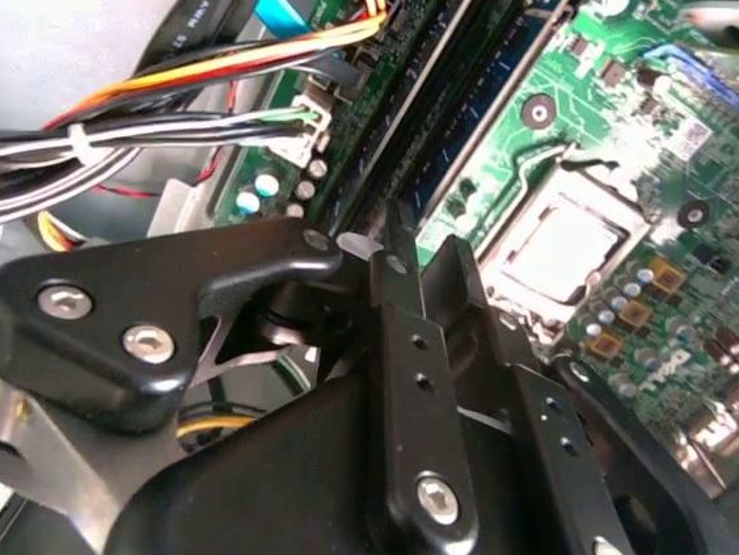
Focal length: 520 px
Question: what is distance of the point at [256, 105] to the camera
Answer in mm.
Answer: 177 mm

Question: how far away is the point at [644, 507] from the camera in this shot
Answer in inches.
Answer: 3.8 in

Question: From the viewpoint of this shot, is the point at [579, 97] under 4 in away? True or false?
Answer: false

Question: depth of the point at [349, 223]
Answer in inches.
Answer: 6.9 in

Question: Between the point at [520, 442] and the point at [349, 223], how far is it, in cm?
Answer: 10.3 cm

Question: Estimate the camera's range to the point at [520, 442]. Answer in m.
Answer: 0.090 m

